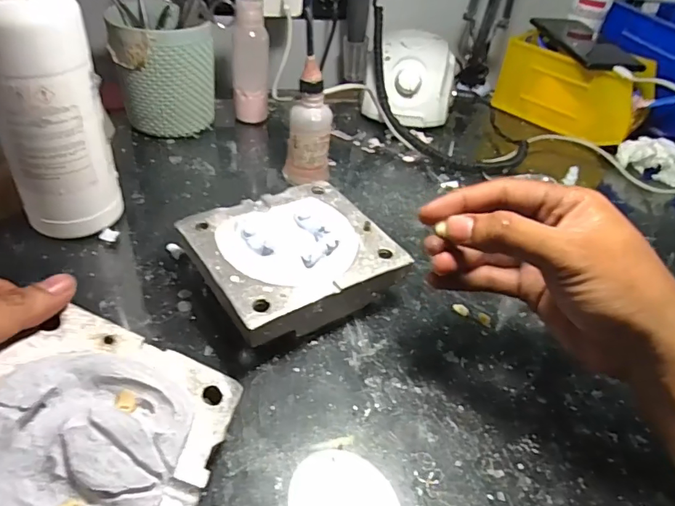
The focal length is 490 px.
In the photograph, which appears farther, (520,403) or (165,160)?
(165,160)

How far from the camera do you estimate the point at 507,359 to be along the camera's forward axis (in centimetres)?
33.6

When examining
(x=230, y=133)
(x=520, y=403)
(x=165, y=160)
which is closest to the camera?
(x=520, y=403)

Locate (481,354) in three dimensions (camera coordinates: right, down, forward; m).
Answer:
(0.099, 0.070, 0.337)

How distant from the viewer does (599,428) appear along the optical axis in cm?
30.1

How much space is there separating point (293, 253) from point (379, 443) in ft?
0.43

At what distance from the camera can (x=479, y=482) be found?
0.881 ft

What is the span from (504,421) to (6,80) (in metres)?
0.36

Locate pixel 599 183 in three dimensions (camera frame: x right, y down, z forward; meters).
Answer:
(0.314, -0.083, 0.590)

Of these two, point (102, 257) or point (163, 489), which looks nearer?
point (163, 489)

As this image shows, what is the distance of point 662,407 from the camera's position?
0.791ft

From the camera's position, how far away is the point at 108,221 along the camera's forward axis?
38.9 centimetres

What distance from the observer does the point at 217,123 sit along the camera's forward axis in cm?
55.1

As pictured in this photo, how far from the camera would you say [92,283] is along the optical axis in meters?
0.35

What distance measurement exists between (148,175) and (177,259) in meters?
0.12

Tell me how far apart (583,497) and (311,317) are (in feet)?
0.60

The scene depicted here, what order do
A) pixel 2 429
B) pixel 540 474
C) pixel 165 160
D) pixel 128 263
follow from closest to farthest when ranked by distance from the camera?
1. pixel 2 429
2. pixel 540 474
3. pixel 128 263
4. pixel 165 160

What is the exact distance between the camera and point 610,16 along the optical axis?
0.69m

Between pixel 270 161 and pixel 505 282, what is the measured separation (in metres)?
0.28

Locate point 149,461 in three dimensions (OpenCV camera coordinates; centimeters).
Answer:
(-8.2, 9.1, 21.5)

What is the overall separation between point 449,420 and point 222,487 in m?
0.14

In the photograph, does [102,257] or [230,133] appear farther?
[230,133]

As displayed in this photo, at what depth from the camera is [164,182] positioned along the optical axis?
1.480ft
